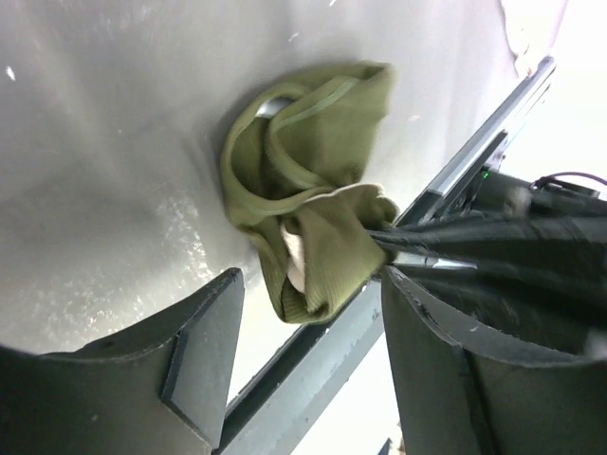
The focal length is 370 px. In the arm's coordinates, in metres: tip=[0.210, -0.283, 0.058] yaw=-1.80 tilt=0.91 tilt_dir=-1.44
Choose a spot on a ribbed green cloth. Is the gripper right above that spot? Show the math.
Ribbed green cloth: pixel (300, 155)
Where the gripper would land: (244, 239)
Offset right in the image ≈ 0.035 m
Offset up in the image ≈ 0.031 m
Image right, in the arm's axes = (cos(yaw), sin(yaw)) = (cos(-1.80), sin(-1.80)) = (-0.227, -0.974)
Image up, in the arm's axes = (-sin(yaw), cos(yaw)) = (0.974, -0.227)
Move = offset right × image right + offset up × image up = 0.035 × (-0.227, -0.974) + 0.031 × (0.974, -0.227) = (0.022, -0.041) m
Goal = tip + move = (0.210, -0.283) + (0.022, -0.041) = (0.232, -0.324) m
Distance to move = √(0.022² + (-0.041)²) = 0.047 m
Lined up (within 0.02 m)? 0.047 ≥ 0.02, so no
